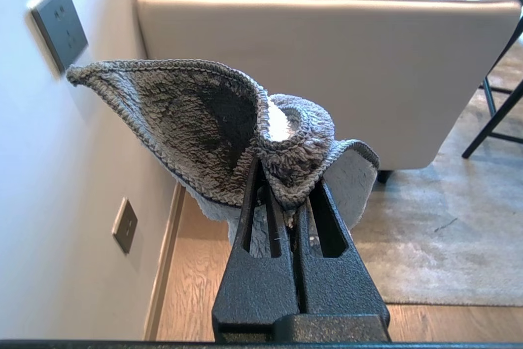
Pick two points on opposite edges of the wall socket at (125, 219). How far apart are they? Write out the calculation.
True span ≈ 8.9 cm
Edges: (119, 246), (130, 204)
Span in pixels = √((130 - 119)² + (246 - 204)²) = 43 px
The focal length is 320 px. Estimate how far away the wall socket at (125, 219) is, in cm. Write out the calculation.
Depth = focal length × true span / span in pixels = 320 × 8.9 / 43 = 66.2 cm
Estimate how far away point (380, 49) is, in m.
0.738
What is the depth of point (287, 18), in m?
0.688
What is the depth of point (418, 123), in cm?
90.9
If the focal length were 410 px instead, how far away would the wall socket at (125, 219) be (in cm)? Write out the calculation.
Depth = focal length × true span / span in pixels = 410 × 8.9 / 43 = 84.9 cm
